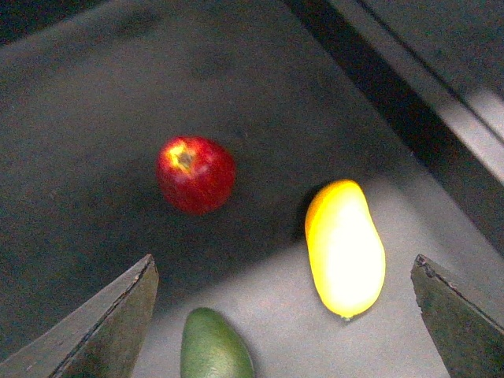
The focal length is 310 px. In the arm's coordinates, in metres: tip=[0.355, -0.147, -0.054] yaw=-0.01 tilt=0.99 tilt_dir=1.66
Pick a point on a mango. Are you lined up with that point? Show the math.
Mango: pixel (345, 246)
Where the gripper would land if lowered straight down: (293, 318)
Error right in the image ≈ 0.046 m
Error up in the image ≈ 0.052 m
Image right, in the arm's axes = (cos(yaw), sin(yaw)) = (cos(-0.01), sin(-0.01)) = (1.000, -0.010)
Image up, in the arm's axes = (-sin(yaw), cos(yaw)) = (0.010, 1.000)
Move = error right × image right + error up × image up = 0.046 × (1.000, -0.010) + 0.052 × (0.010, 1.000) = (0.047, 0.052) m
Goal = tip + move = (0.355, -0.147) + (0.047, 0.052) = (0.402, -0.095) m
Length of the move = √(0.047² + 0.052²) = 0.070 m
Lined up (within 0.02 m)? 0.070 ≥ 0.02, so no
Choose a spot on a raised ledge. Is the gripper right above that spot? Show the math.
Raised ledge: pixel (441, 103)
Where the gripper would land if lowered straight down: (293, 318)
Error right in the image ≈ 0.140 m
Error up in the image ≈ 0.171 m
Image right, in the arm's axes = (cos(yaw), sin(yaw)) = (cos(-0.01), sin(-0.01)) = (1.000, -0.010)
Image up, in the arm's axes = (-sin(yaw), cos(yaw)) = (0.010, 1.000)
Move = error right × image right + error up × image up = 0.140 × (1.000, -0.010) + 0.171 × (0.010, 1.000) = (0.142, 0.170) m
Goal = tip + move = (0.355, -0.147) + (0.142, 0.170) = (0.497, 0.023) m
Length of the move = √(0.142² + 0.170²) = 0.222 m
Lined up (within 0.02 m)? 0.222 ≥ 0.02, so no
